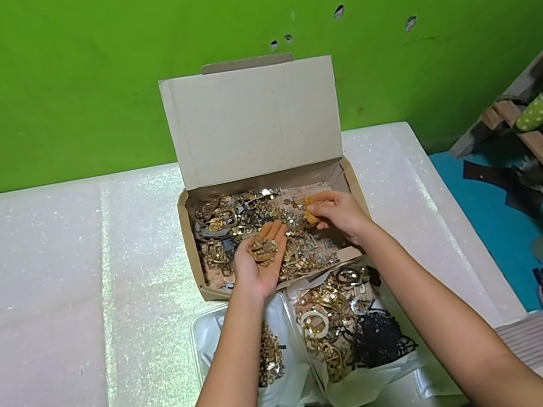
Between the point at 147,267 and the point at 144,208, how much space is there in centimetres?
13.0

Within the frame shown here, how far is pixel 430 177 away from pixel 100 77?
705mm

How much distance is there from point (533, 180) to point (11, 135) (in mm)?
1330

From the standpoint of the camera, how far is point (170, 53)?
1.504 feet

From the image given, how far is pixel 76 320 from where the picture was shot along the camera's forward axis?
50.6 centimetres

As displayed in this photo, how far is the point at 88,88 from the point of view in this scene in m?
0.470

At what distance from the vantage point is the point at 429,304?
1.181 feet

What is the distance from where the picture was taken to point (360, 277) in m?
0.517

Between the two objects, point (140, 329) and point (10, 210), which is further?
point (10, 210)

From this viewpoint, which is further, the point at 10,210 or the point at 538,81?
the point at 538,81

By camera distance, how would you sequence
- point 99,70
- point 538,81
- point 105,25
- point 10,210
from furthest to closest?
point 538,81 → point 10,210 → point 99,70 → point 105,25

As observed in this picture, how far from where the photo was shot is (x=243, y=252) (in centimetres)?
44.3

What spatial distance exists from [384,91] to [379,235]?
41.2cm

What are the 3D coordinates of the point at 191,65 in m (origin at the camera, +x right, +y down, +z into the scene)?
(-0.136, -0.234, 0.480)

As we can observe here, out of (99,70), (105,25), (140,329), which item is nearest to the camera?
(105,25)

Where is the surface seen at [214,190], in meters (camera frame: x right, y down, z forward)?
(-0.113, -0.026, 0.565)

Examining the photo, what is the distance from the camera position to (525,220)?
2.652 ft

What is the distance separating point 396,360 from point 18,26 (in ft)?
2.417

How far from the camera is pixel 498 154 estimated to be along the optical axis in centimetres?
93.3

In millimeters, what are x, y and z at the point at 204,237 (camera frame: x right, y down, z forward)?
(-133, 66, 563)

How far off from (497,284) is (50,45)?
34.44 inches

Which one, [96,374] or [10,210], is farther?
[10,210]

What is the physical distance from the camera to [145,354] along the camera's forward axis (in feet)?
1.601
